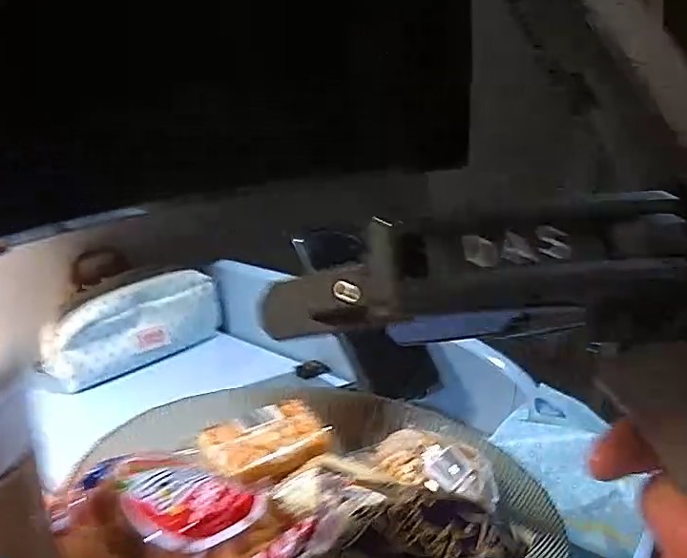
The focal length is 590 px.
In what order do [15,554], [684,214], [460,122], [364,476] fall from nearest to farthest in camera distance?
[684,214] < [15,554] < [364,476] < [460,122]

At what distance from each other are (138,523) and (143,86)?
400 millimetres

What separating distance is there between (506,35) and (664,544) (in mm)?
1388

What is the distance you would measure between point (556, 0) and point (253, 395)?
32.1cm

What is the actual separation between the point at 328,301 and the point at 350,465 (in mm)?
166

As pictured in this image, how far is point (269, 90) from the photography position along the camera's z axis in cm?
62.6

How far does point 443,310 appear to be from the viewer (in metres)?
0.135

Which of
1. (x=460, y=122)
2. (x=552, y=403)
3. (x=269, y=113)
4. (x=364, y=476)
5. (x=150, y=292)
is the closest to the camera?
(x=364, y=476)

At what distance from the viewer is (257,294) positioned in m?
0.615

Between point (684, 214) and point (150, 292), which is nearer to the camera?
point (684, 214)

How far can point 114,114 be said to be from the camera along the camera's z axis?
47.0 centimetres

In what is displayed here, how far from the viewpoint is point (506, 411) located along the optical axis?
1.567 feet

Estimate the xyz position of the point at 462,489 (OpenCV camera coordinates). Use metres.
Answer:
(0.065, 0.108, 0.292)

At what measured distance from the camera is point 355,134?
775 millimetres

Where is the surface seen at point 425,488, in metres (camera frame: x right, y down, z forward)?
(0.040, 0.096, 0.260)

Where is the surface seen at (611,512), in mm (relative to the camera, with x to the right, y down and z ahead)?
(186, 143, 343)

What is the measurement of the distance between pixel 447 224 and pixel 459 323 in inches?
1.08

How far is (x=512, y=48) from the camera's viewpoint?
4.445ft

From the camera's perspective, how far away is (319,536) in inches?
9.08

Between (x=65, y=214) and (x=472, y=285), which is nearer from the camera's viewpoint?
(x=472, y=285)

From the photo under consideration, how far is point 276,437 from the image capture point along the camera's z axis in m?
0.354

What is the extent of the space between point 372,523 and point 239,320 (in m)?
0.430
